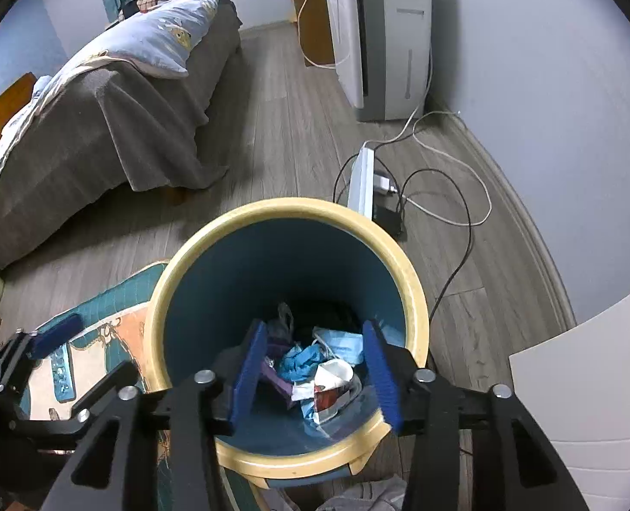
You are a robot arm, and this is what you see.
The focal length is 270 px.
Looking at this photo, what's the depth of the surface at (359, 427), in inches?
6.5 in.
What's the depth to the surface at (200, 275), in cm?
27.3 cm.
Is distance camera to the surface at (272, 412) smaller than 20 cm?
Nope.
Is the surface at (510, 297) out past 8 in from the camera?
Yep.
